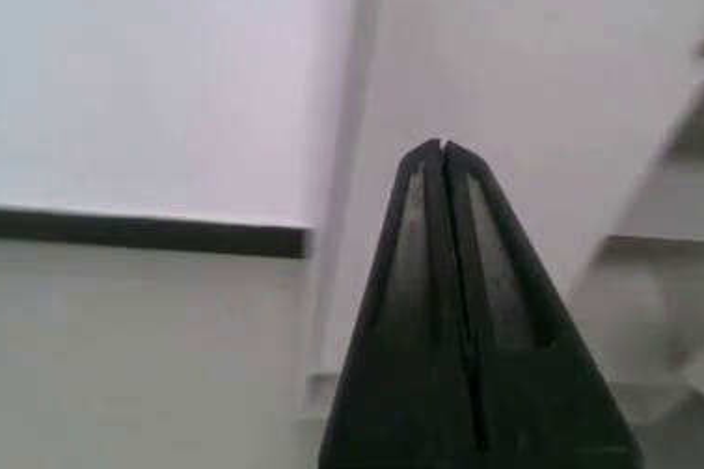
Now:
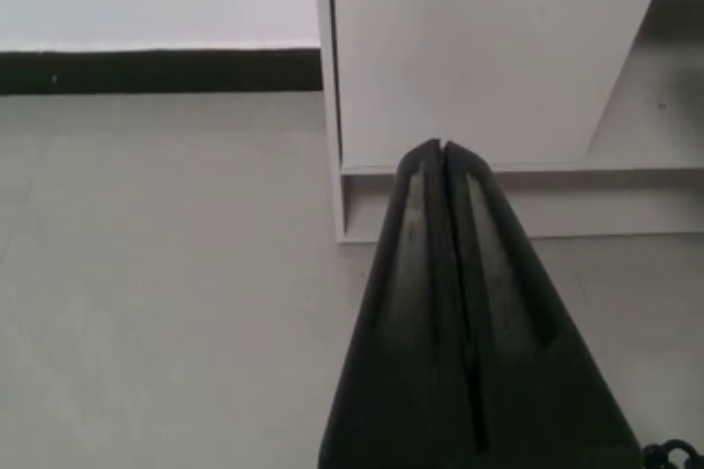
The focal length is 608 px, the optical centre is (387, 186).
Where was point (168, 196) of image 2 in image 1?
[154, 363]
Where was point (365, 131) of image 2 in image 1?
[338, 344]
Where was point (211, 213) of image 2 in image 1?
[192, 381]
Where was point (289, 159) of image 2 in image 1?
[263, 331]
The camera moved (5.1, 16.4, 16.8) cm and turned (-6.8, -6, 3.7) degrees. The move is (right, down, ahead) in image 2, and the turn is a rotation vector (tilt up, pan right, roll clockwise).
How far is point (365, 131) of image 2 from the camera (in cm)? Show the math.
Match in image 1: (338, 344)
Lens distortion: small
With the camera's turn undone = (338, 344) rotated by (6.8, 6, -3.7) degrees = (410, 269)
Disparity in y = 269 - 131 = 138 px
Pixels from centre = 269 - 186 = 83 px
Depth = (focal length * move down - pixels from centre * move ahead) / disparity = (608 * 16.4 - 83 * 16.8) / 138 = (9971.2 - 1394.4) / 138 = 8576.8 / 138 = 62.2 cm
